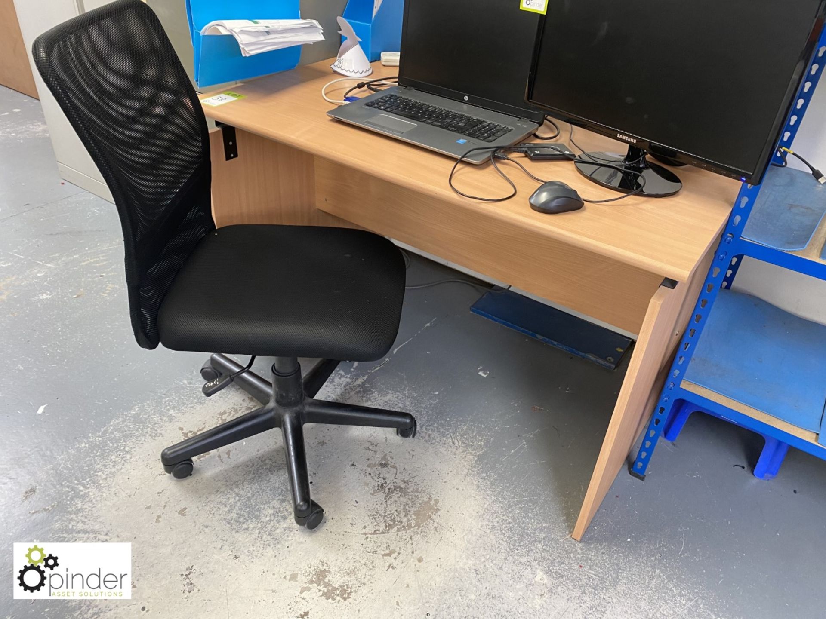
For the computer mouse versus the laptop keyboard, the deeper object is the laptop keyboard.
The width of the computer mouse is 0.06 m.
The desk leg panel at (642, 385) is at a depth of 1.56 m.
